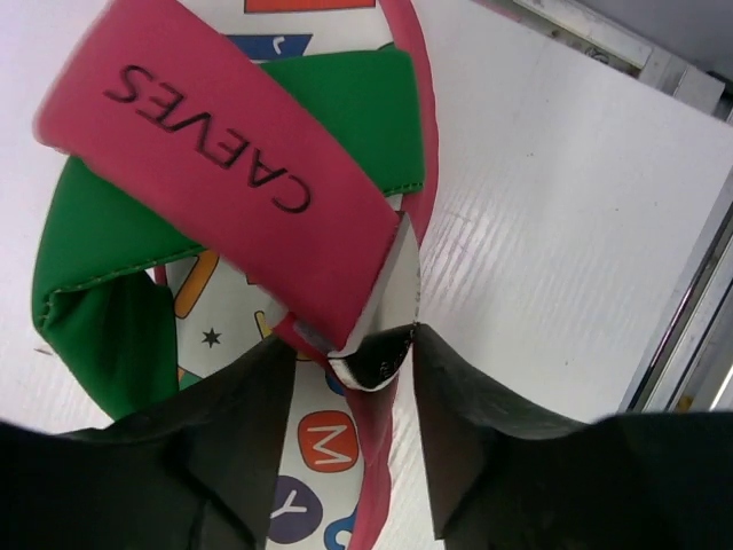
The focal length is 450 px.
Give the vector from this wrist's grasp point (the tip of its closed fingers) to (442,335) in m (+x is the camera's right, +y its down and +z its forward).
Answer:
(0.037, 0.005, 0.045)

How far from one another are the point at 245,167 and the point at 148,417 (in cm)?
5.4

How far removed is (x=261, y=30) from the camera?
141 mm

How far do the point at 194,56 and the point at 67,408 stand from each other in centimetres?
16.0

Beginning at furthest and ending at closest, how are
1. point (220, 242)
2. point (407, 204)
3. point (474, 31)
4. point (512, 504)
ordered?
point (474, 31), point (407, 204), point (220, 242), point (512, 504)

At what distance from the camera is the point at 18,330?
0.180 m

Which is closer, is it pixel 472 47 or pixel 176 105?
pixel 176 105

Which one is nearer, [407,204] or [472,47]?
[407,204]

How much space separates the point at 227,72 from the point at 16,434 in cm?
8.8

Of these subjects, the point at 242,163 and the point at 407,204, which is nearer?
the point at 242,163

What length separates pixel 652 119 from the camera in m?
0.191

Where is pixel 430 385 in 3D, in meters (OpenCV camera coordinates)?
(0.014, 0.025, 0.104)

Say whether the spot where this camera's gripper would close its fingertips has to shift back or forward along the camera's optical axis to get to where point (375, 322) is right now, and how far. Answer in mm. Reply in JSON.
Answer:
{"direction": "back", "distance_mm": 38}

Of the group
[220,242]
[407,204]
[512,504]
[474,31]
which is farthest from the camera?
[474,31]

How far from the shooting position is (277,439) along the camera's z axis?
0.118m

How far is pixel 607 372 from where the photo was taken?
7.99 inches

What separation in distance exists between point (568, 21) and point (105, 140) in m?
0.185

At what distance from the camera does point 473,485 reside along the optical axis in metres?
0.063

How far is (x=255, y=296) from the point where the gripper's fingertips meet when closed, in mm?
36

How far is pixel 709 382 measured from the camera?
0.207m

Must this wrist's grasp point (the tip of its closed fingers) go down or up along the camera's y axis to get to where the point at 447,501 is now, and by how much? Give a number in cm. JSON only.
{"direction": "down", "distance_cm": 2.3}

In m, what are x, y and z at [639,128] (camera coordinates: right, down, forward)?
(0.115, -0.064, 0.190)

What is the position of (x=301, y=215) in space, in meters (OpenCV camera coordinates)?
(-0.015, -0.014, 0.103)

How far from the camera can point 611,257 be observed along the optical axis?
196 millimetres

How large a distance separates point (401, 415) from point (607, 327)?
0.327 ft

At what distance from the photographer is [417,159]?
136 mm
